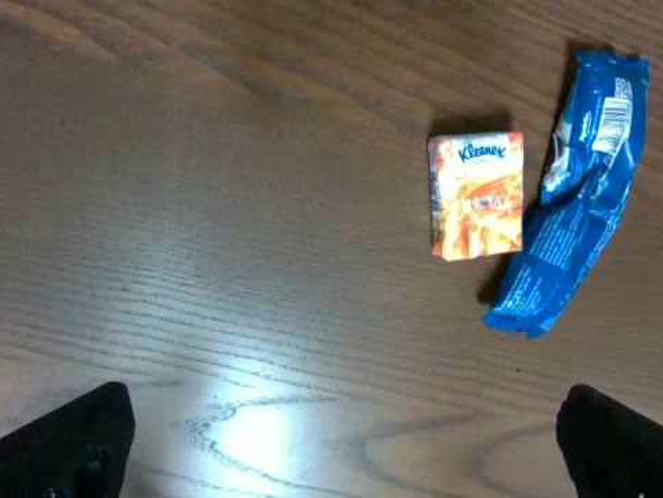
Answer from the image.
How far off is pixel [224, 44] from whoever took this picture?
That's 25.2 centimetres.
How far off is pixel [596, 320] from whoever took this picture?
That's 33.3 centimetres.
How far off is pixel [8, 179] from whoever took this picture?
That's 24.9 centimetres.
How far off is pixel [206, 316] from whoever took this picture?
That's 28.4 centimetres.
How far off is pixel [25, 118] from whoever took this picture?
That's 24.4 centimetres.
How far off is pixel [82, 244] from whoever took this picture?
That's 26.2 centimetres.
